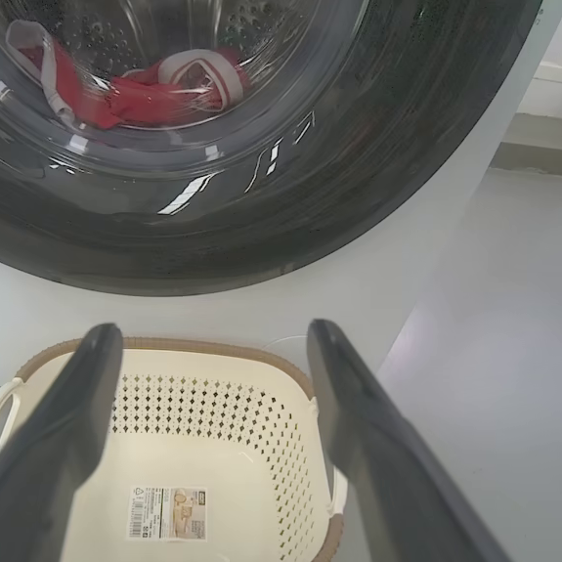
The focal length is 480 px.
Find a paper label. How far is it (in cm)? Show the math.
Location: (168, 514)
Opposite edges: (128, 514), (206, 514)
Size in pixels = 206 - 128 = 78 px
Physical size ≈ 8.3 cm
Depth = focal length × physical size / size in pixels = 480 × 8.3 / 78 = 51.1 cm
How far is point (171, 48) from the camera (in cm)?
43.5
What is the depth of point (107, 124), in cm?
44.2
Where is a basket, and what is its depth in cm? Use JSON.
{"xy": [211, 441], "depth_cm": 57.0}
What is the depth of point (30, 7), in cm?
39.2
